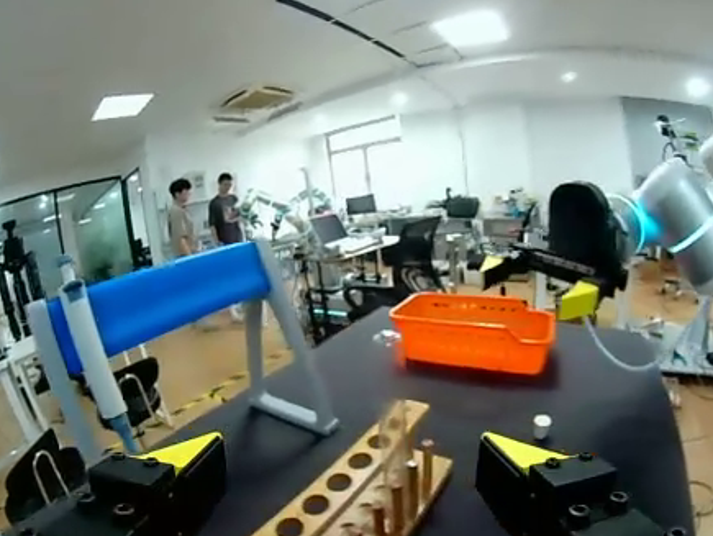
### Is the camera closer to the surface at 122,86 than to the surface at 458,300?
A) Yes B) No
B

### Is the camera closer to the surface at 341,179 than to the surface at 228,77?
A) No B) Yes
A

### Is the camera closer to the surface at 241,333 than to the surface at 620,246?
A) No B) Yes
A

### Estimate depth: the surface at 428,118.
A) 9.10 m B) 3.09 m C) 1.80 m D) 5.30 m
D

